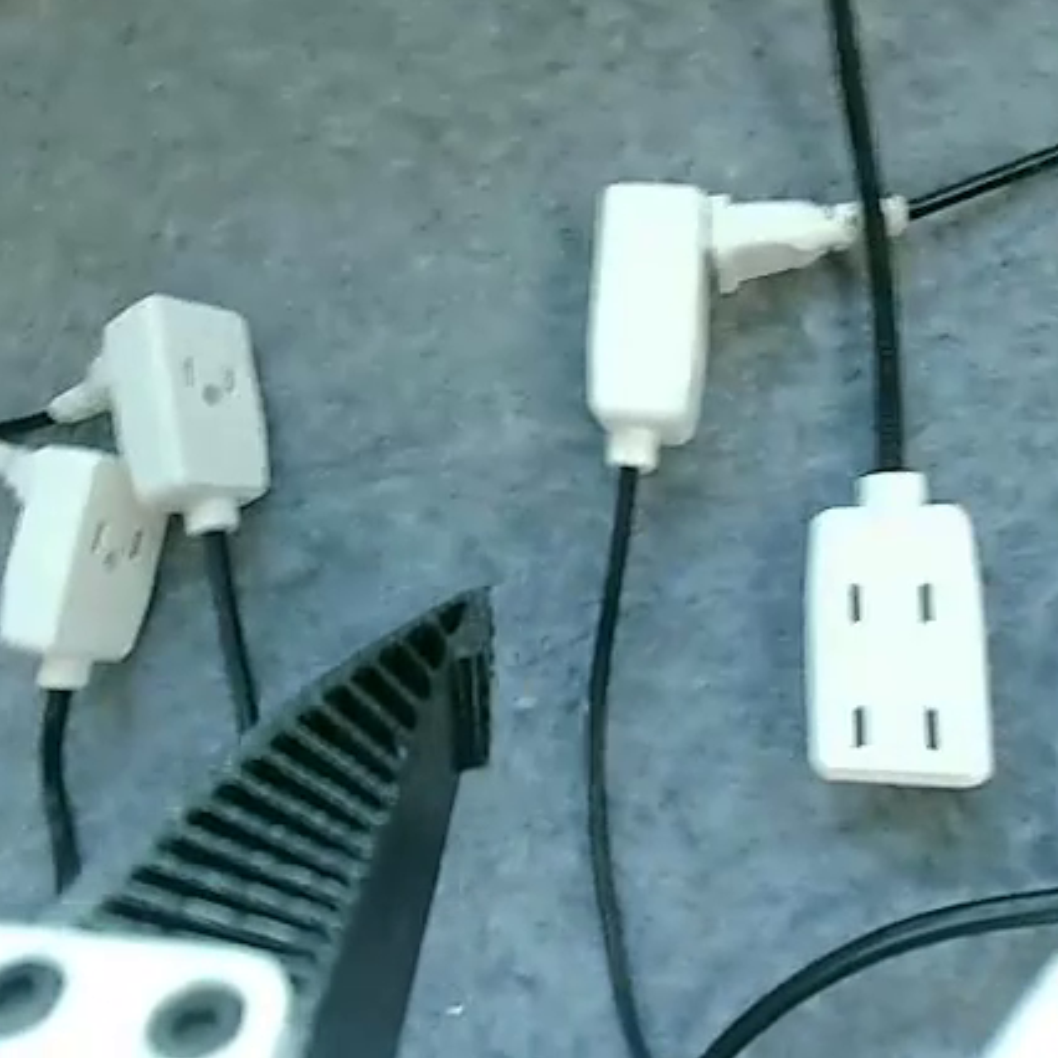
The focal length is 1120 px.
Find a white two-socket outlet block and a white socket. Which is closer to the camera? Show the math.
White two-socket outlet block: pixel (892, 642), depth ~ 21.3 cm
White socket: pixel (646, 319), depth ~ 24.4 cm
Depths: 21.3 < 24.4
Answer: white two-socket outlet block
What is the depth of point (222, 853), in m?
0.090
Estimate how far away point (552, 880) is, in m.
0.242
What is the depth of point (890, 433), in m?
0.240
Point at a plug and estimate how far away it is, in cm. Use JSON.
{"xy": [773, 242], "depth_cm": 25.4}
